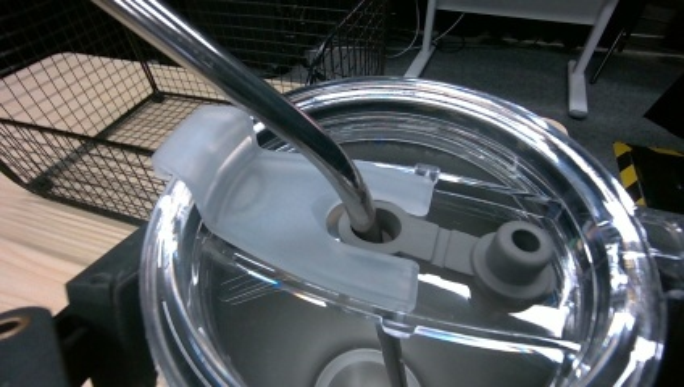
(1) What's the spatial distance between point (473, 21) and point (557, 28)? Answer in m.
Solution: 0.448 metres
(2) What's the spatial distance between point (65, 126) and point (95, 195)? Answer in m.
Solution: 0.168 metres
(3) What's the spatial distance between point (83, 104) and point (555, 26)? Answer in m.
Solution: 2.264 metres
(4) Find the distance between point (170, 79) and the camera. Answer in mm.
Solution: 504 millimetres
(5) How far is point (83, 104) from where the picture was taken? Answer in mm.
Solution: 479 millimetres
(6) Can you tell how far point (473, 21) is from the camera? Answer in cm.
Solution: 201.9 centimetres
